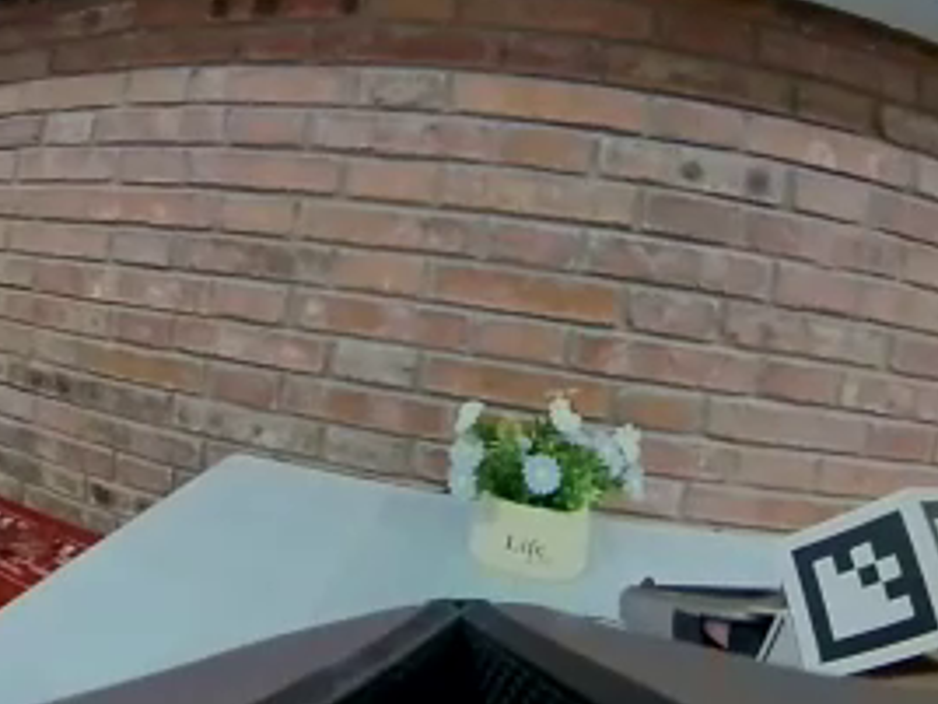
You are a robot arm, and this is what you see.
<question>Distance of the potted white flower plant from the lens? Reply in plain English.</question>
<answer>Looks like 460 mm.</answer>
